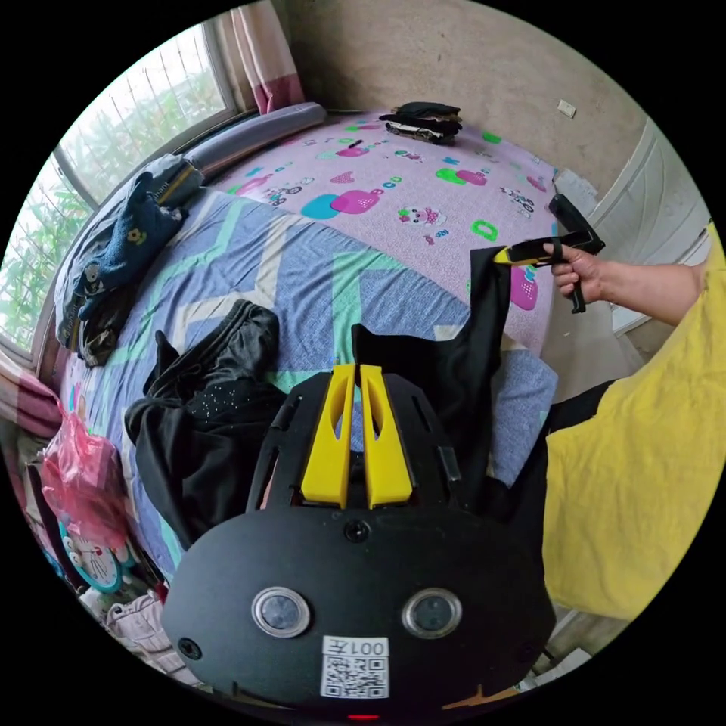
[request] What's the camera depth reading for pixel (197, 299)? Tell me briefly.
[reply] 0.443 metres.
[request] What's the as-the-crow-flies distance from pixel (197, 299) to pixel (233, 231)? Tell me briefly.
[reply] I get 0.257 metres.
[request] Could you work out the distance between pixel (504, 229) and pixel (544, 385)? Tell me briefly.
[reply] I'd say 0.565 metres.
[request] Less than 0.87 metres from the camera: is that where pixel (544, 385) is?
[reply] Yes.
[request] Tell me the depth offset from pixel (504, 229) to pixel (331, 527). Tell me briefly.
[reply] About -0.503 metres.
